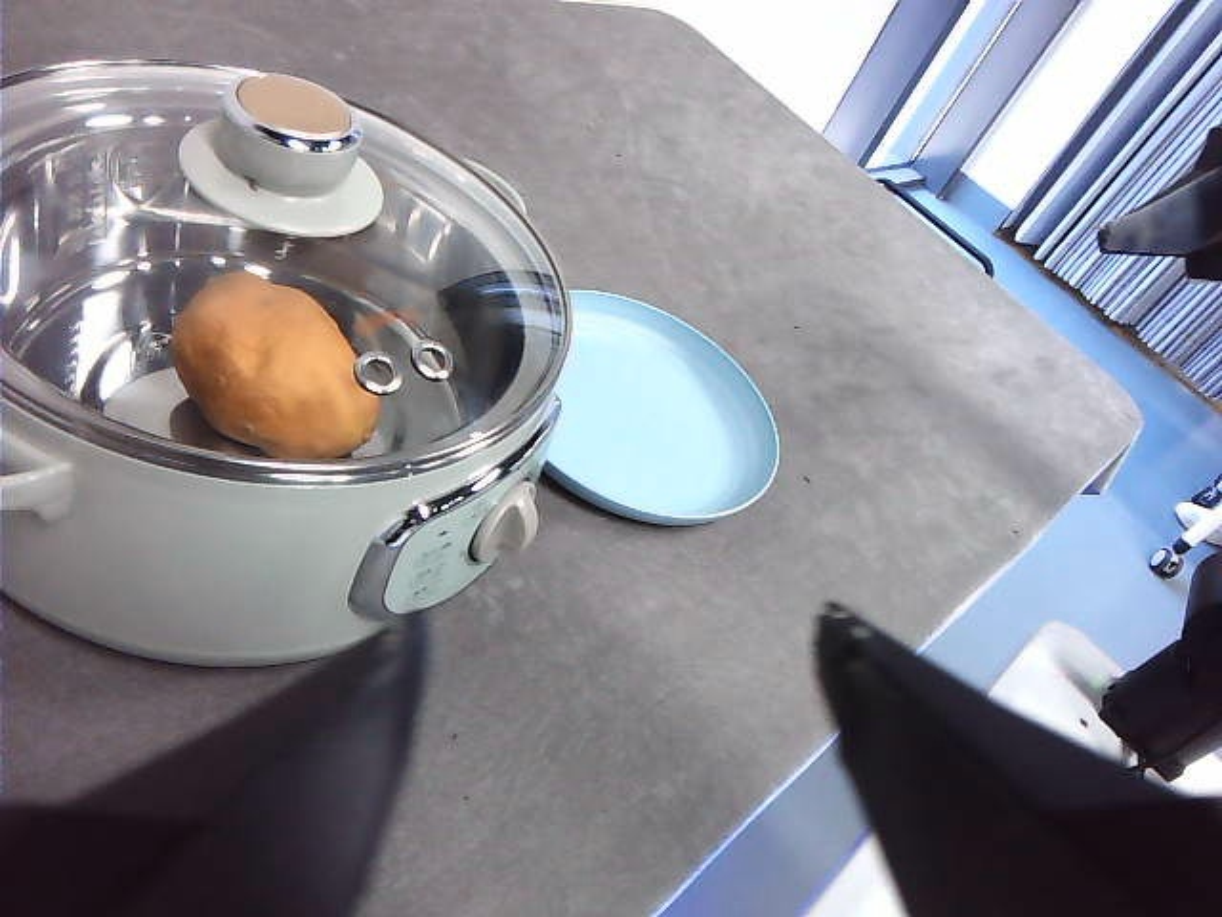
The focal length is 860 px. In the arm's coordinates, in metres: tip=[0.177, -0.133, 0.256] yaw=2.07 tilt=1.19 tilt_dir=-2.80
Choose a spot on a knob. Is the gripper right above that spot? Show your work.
Knob: at (289, 130)
Where the gripper would land: below the picture
Gap right in the picture ≈ -0.100 m
Gap up in the picture ≈ 0.212 m
Picture right, in the arm's axes = (cos(yaw), sin(yaw)) = (cos(2.07), sin(2.07)) = (-0.479, 0.878)
Picture up, in the arm's axes = (-sin(yaw), cos(yaw)) = (-0.878, -0.479)
Move = gap right * picture right + gap up * picture up = -0.100 * (-0.479, 0.878) + 0.212 * (-0.878, -0.479) = (-0.138, -0.189) m
New position = tip + move = (0.177, -0.133) + (-0.138, -0.189) = (0.039, -0.322) m
Length of the move = sqrt((-0.138)^2 + (-0.189)^2) = 0.234 m
Lined up (within 0.02 m)? 0.234 >= 0.02, so no
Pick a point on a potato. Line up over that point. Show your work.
Potato: at (273, 365)
Where the gripper would land: below the picture
Gap right in the picture ≈ -0.093 m
Gap up in the picture ≈ 0.200 m
Picture right, in the arm's axes = (cos(yaw), sin(yaw)) = (cos(2.07), sin(2.07)) = (-0.479, 0.878)
Picture up, in the arm's axes = (-sin(yaw), cos(yaw)) = (-0.878, -0.479)
Move = gap right * picture right + gap up * picture up = -0.093 * (-0.479, 0.878) + 0.200 * (-0.878, -0.479) = (-0.131, -0.177) m
New position = tip + move = (0.177, -0.133) + (-0.131, -0.177) = (0.046, -0.310) m
Length of the move = sqrt((-0.131)^2 + (-0.177)^2) = 0.220 m
Lined up before moving (within 0.02 m)? 0.220 >= 0.02, so no
